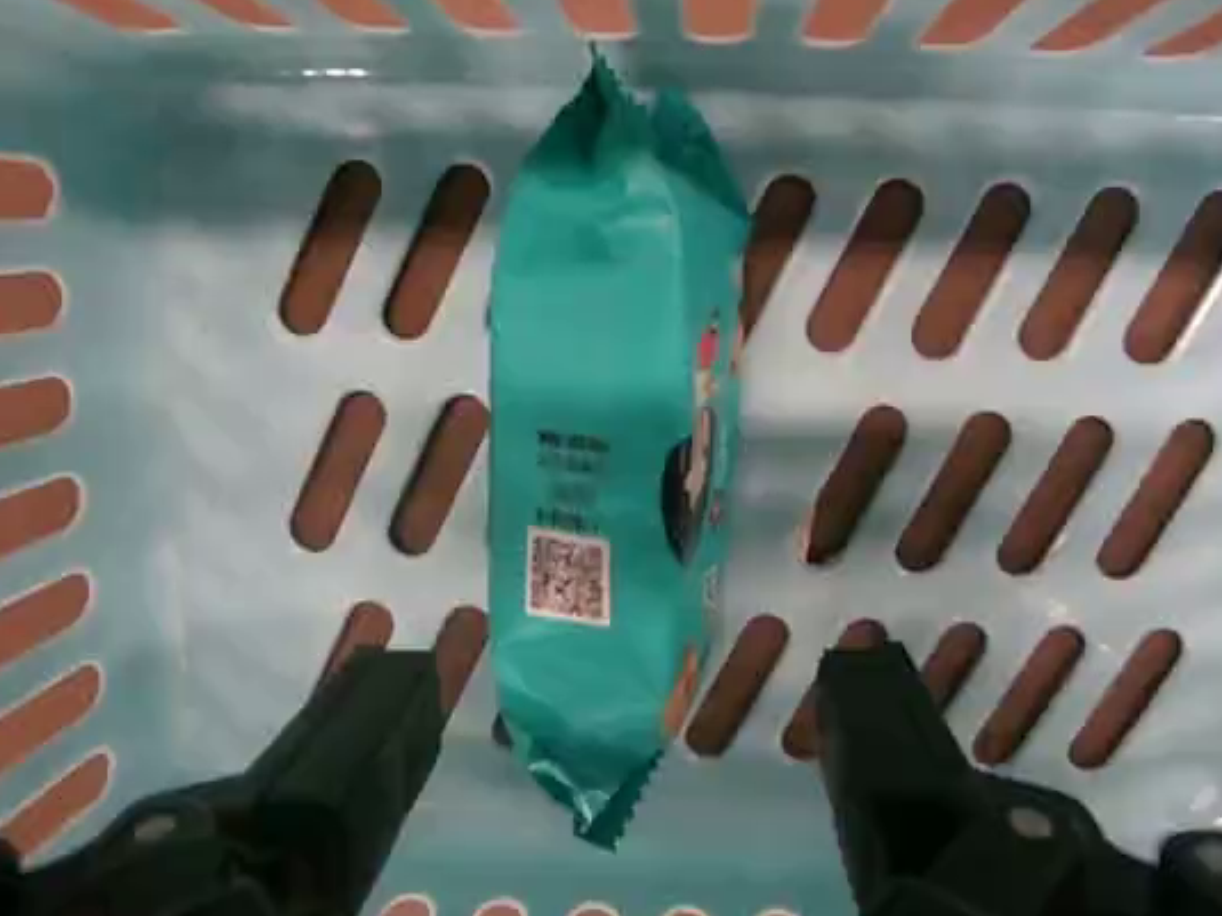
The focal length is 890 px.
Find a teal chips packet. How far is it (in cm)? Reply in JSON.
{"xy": [615, 451], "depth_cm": 13.8}
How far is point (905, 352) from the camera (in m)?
0.182
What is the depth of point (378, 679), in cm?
12.2
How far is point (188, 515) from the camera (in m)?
0.189
